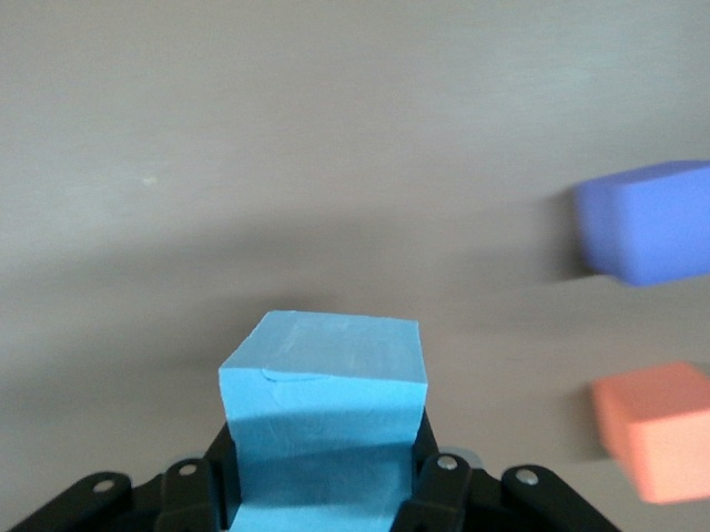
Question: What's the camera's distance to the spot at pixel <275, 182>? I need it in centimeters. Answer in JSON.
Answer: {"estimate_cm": 30.8}

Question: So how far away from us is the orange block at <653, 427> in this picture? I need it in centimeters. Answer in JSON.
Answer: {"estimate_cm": 26.5}

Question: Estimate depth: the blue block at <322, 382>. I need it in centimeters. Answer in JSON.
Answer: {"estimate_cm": 12.8}

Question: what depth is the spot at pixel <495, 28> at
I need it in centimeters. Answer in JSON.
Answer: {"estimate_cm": 27.2}

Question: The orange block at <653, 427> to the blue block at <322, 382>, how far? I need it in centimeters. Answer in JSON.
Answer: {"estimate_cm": 24.7}

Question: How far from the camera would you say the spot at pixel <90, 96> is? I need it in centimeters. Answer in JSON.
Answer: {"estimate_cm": 30.3}

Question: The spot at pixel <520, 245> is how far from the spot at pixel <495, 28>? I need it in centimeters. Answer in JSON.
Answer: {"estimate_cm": 14.3}

